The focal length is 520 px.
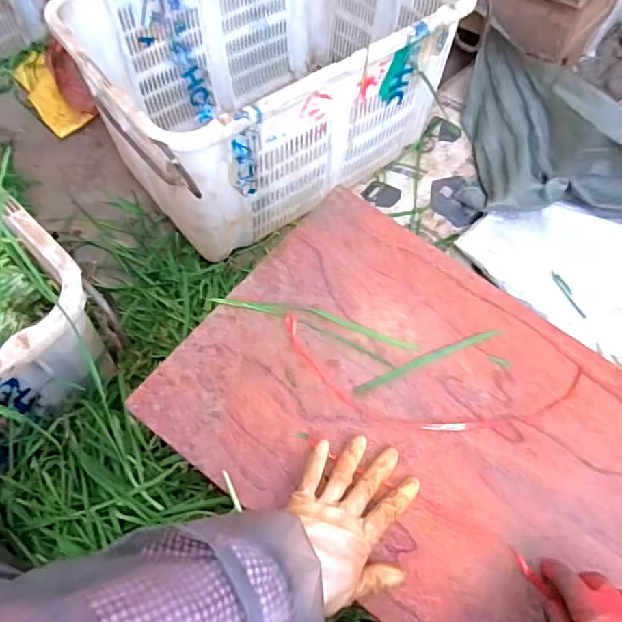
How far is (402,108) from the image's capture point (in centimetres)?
106.4

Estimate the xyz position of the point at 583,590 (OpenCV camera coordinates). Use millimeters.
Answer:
(228, 234, 442)

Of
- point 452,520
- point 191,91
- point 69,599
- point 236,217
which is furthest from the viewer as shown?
point 191,91

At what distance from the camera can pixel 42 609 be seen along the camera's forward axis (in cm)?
28.8

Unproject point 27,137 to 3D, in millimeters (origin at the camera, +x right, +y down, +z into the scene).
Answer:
(-662, -404, 1209)

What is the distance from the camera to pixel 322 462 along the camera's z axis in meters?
0.504

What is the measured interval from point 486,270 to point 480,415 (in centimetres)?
56.0

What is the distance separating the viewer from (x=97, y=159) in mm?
1195

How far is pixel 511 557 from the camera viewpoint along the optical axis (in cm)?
50.5

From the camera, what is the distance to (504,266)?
1.075m

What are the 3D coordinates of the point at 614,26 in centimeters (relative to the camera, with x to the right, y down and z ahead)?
(82.2, -77.1, 145.1)

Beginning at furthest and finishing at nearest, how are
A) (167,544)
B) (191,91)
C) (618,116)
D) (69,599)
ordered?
(191,91), (618,116), (167,544), (69,599)

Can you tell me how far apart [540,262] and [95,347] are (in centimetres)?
87.9

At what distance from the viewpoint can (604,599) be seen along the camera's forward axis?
43.1cm

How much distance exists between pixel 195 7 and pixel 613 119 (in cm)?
89.4

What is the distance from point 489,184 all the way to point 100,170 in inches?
34.13

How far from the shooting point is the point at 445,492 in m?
0.531

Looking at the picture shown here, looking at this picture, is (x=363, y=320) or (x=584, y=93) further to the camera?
(x=584, y=93)

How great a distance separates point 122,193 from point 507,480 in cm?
98.8

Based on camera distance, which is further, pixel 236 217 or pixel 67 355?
pixel 236 217

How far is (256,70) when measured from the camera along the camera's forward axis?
1318mm

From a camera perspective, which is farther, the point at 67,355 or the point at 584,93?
the point at 584,93

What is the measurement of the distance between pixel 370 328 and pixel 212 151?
38.9 cm
